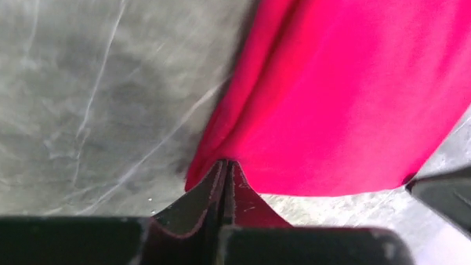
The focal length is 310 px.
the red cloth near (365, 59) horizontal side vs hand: right
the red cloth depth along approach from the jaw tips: 53 mm
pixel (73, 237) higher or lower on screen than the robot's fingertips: lower
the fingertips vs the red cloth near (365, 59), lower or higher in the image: lower
